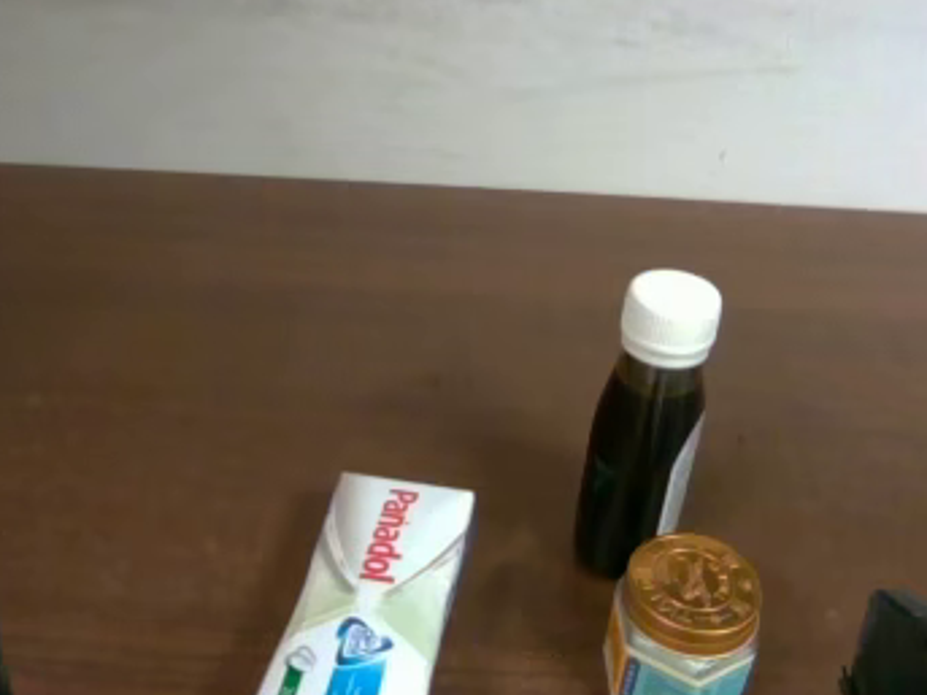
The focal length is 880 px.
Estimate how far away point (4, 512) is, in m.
0.351
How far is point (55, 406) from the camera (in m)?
0.410
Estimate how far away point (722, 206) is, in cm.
61.8
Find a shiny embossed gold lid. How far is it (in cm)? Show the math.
Pixel: (690, 588)
Edge pixels: (628, 575), (758, 614)
Size in pixels = √((758 − 628)² + (614 − 575)²) = 136 px
True size ≈ 3.8 cm
Depth = focal length × true size ÷ size in pixels = 880 × 3.8 ÷ 136 = 24.6 cm
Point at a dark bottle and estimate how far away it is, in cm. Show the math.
Pixel: (641, 450)
Edge pixels: (596, 412), (698, 437)
Size in pixels = √((698 − 596)² + (437 − 412)²) = 105 px
True size ≈ 3.5 cm
Depth = focal length × true size ÷ size in pixels = 880 × 3.5 ÷ 105 = 29.3 cm
